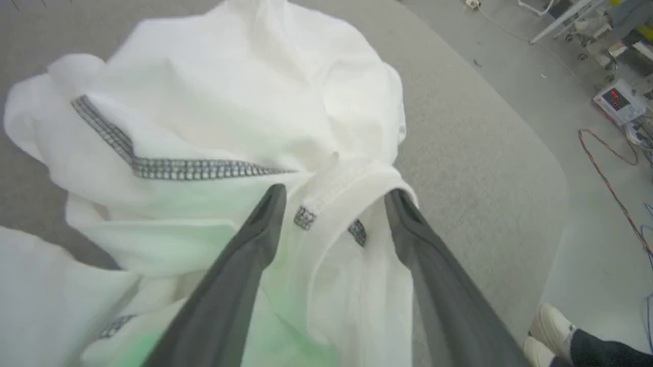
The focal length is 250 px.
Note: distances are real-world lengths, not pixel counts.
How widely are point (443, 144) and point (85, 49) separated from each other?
342mm

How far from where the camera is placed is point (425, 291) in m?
0.070

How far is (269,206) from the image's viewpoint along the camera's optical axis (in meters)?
0.097

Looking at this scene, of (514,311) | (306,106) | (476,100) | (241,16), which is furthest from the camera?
(476,100)

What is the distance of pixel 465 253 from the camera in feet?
0.709

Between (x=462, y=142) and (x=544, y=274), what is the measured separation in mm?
164

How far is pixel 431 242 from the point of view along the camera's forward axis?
3.14 inches

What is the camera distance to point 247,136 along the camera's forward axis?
0.135m

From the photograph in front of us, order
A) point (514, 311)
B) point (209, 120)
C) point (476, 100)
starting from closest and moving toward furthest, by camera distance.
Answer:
point (209, 120), point (514, 311), point (476, 100)

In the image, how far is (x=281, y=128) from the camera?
0.138m

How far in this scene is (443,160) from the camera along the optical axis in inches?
10.55

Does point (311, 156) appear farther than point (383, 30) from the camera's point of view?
No

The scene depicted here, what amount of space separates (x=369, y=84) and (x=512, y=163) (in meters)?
0.249

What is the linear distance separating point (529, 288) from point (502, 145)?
187mm

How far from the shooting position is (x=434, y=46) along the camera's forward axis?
426 millimetres

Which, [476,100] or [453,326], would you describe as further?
[476,100]

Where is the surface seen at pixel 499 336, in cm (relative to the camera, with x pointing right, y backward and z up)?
(3.9, -5.3, -3.6)

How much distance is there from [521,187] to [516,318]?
161 mm

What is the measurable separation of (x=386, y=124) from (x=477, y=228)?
14.6 cm

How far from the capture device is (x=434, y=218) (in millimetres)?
220

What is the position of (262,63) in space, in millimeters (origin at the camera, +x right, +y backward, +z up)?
(-41, -165, 73)

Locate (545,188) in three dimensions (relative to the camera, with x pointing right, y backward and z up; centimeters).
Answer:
(28.8, -31.5, -1.9)

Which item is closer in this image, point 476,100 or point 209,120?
point 209,120
